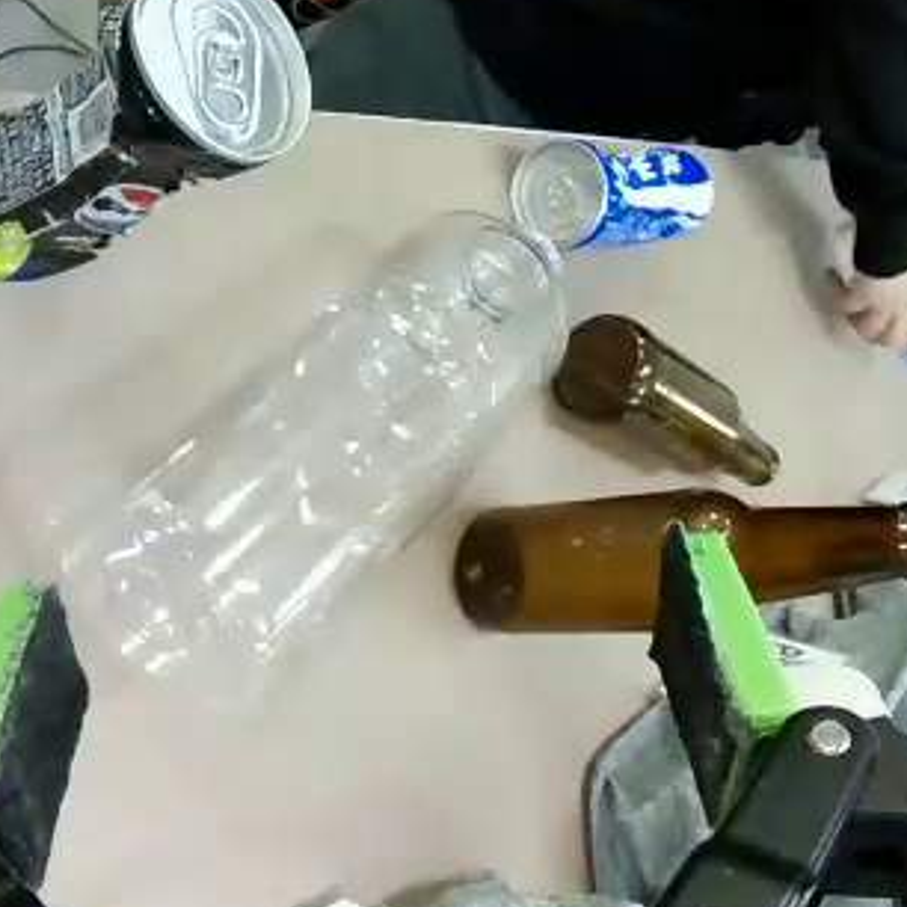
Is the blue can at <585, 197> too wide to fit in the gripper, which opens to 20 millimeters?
Yes.
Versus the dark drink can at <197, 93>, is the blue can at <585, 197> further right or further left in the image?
right
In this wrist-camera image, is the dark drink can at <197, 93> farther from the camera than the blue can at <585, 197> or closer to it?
closer
